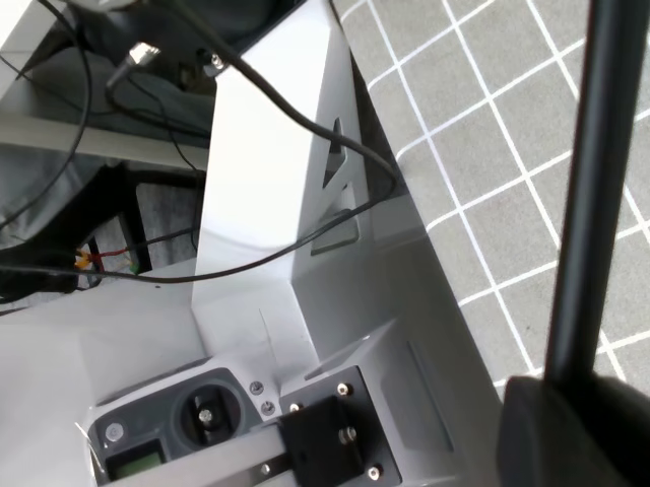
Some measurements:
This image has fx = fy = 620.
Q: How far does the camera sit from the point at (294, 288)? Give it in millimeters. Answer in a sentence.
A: The point at (294, 288) sits 506 mm from the camera.
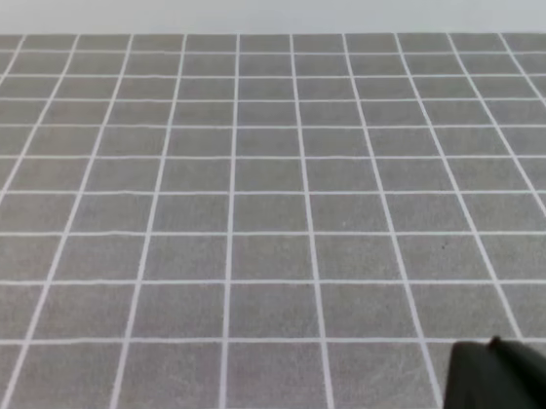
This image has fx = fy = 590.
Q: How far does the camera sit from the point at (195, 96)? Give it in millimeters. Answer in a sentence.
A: The point at (195, 96) sits 548 mm from the camera.
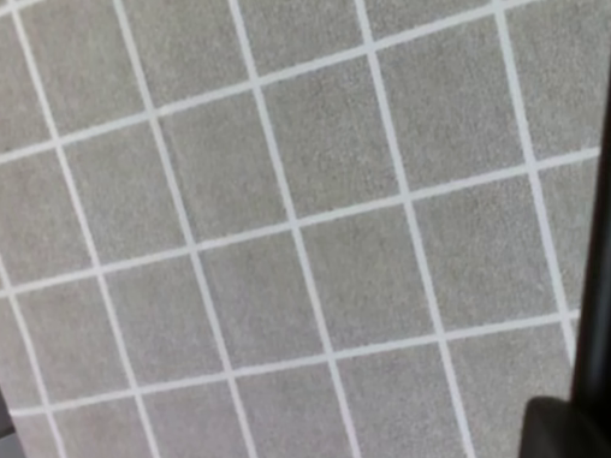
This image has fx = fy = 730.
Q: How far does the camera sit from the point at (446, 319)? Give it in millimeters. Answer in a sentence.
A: The point at (446, 319) sits 238 mm from the camera.
